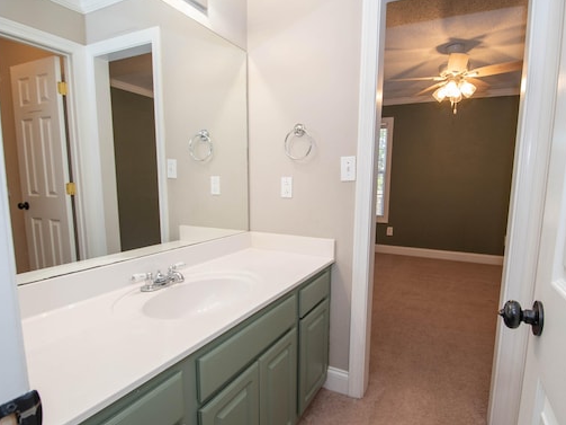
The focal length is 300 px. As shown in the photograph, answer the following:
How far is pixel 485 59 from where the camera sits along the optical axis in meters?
2.93

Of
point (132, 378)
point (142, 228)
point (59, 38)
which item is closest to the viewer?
point (132, 378)

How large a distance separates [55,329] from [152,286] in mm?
354

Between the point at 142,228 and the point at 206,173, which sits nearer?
the point at 142,228

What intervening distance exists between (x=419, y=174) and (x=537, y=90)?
3517 mm

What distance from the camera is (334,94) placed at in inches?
63.4

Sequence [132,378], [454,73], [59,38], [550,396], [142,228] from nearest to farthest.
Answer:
[550,396] → [132,378] → [59,38] → [142,228] → [454,73]

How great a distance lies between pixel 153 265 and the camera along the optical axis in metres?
1.39

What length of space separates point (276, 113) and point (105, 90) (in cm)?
87

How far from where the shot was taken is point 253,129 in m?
1.90

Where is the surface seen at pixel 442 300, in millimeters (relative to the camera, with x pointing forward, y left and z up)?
(3019, -1731, -945)

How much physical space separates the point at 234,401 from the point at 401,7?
2627 millimetres

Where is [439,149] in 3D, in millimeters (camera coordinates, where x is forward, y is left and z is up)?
(4300, -2397, 960)

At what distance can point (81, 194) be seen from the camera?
122cm

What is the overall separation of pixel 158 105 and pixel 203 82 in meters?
0.35

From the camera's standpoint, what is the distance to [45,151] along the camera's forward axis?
43.7 inches

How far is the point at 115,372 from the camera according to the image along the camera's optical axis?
2.32 feet

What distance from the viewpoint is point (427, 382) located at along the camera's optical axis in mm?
1801

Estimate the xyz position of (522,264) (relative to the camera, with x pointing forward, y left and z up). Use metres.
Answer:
(1.24, -1.09, -0.24)

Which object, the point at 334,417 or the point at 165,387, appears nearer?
the point at 165,387

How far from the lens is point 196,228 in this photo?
1.72 m

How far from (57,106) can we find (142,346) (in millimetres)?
914
